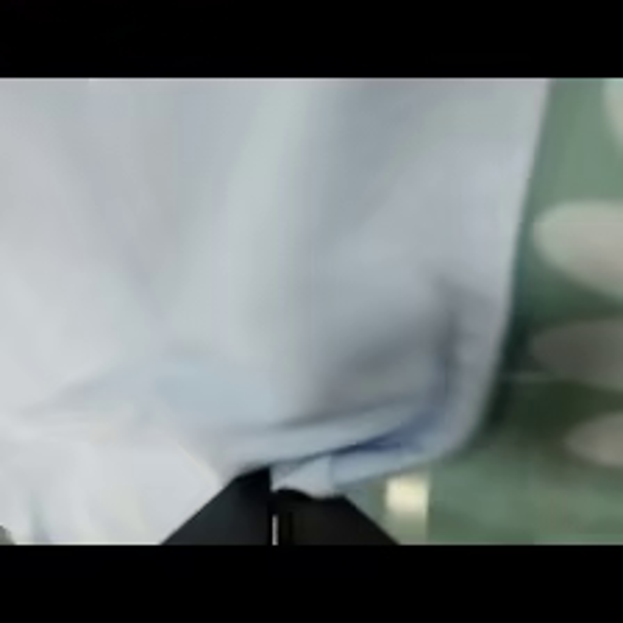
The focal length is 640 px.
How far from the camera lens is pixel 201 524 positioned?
140 mm

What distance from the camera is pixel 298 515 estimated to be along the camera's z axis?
5.95 inches

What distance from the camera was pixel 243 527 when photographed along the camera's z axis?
0.139m
